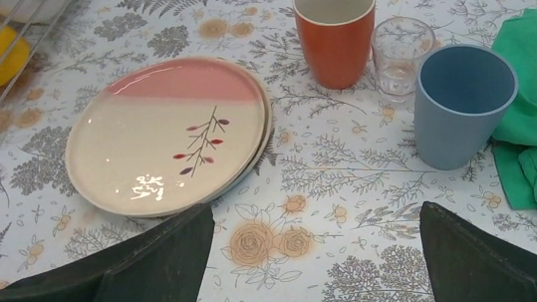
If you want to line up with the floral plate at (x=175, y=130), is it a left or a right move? left
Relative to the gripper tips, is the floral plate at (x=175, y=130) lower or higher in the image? higher
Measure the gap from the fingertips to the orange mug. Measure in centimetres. 32.8
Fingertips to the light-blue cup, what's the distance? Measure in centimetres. 26.1
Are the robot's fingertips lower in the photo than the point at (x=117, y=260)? no
